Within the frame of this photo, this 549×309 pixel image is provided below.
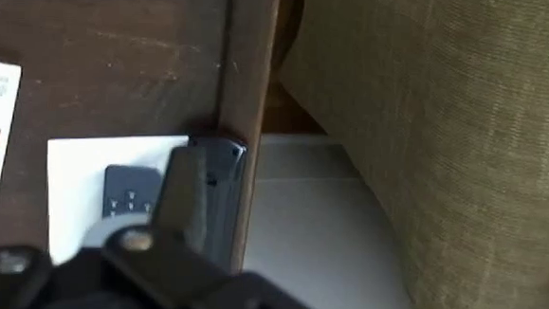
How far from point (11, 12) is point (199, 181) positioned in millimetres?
408

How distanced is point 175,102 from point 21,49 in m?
0.126

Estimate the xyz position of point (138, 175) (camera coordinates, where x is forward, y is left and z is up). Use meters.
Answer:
(0.563, 0.110, -0.017)

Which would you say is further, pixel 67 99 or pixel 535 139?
pixel 535 139

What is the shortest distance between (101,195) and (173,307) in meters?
0.489

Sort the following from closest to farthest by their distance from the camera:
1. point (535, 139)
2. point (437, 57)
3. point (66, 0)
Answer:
1. point (66, 0)
2. point (535, 139)
3. point (437, 57)

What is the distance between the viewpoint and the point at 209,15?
53.8cm

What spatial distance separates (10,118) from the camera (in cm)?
52.0

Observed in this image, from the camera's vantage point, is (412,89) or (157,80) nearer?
(157,80)

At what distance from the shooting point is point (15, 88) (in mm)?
511

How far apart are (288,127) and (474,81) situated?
0.675 meters

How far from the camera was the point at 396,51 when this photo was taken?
0.935m

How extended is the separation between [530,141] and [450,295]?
0.222 m

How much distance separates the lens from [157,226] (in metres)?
0.123

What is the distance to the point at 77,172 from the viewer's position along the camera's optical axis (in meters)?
0.556

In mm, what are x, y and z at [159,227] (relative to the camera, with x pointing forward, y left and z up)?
(123, 20, -13)

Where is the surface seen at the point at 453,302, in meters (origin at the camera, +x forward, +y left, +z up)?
(0.859, -0.214, -0.176)

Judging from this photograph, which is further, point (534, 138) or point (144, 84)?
point (534, 138)

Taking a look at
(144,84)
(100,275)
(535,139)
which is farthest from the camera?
(535,139)

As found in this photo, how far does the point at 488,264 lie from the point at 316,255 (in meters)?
0.304

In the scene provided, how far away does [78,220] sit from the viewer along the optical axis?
1.879 ft

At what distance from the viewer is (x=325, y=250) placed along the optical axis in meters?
1.068

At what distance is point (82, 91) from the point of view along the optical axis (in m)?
0.533
